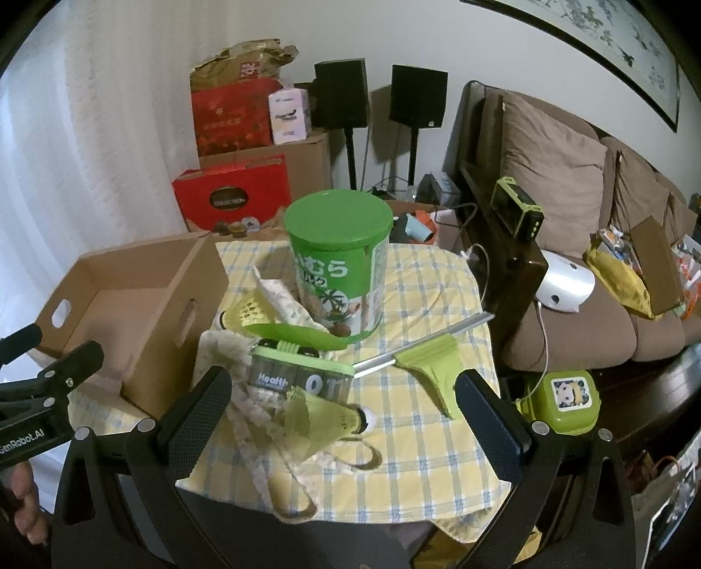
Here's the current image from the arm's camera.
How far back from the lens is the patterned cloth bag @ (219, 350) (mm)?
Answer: 276 mm
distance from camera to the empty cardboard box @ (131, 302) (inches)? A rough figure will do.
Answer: 14 in
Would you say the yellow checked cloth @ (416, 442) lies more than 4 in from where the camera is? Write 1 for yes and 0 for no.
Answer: 1
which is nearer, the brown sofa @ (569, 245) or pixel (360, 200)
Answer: pixel (360, 200)
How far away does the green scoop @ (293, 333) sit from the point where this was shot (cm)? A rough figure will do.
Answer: 27 cm
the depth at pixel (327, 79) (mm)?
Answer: 591 mm
